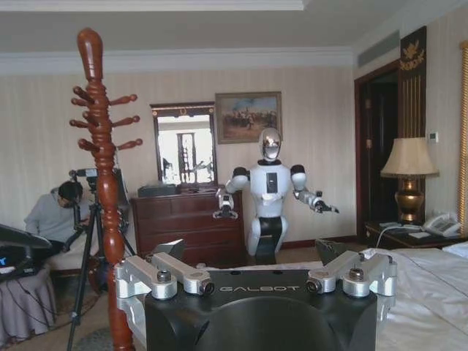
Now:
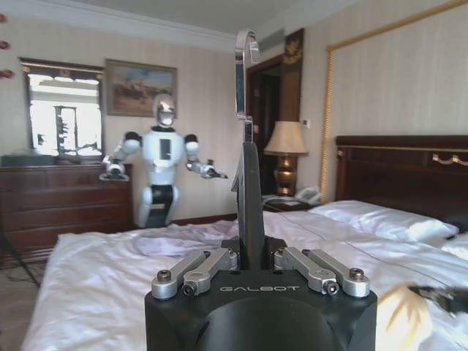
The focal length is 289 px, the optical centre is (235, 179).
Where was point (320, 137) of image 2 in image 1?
[455, 153]
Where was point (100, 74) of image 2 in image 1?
[211, 108]
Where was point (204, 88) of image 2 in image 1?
[309, 107]
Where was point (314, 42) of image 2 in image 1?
[441, 40]
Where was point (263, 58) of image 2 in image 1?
[375, 66]
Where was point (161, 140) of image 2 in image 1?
[267, 174]
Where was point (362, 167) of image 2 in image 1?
out of view
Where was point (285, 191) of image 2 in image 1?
[410, 218]
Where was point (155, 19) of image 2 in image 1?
[258, 48]
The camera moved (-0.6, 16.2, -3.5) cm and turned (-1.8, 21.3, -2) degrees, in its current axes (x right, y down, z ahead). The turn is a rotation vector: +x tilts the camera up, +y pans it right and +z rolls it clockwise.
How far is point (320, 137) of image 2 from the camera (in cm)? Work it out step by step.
Match in image 1: (455, 153)
Lens distortion: small
With the camera's turn undone = (455, 153) rotated by (1.8, -21.3, 2) degrees = (319, 154)
Disparity in y = 154 - 137 = 17 px
Pixels from centre = 154 - 179 = -25 px
Depth = (focal length · move down - pixels from centre · move ahead) / disparity = (289 · 16.2 - (-25) · (-3.5)) / 17 = (4681.8 - 87.5) / 17 = 4594.3 / 17 = 270.3 cm
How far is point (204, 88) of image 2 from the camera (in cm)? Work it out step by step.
Match in image 1: (309, 107)
Lens distortion: small
With the camera's turn undone = (309, 107) rotated by (1.8, -21.3, 2) degrees = (203, 100)
Disparity in y = 100 - 88 = 12 px
Pixels from centre = 100 - 179 = -79 px
Depth = (focal length · move down - pixels from centre · move ahead) / disparity = (289 · 16.2 - (-79) · (-3.5)) / 12 = (4681.8 - 276.5) / 12 = 4405.3 / 12 = 367.1 cm
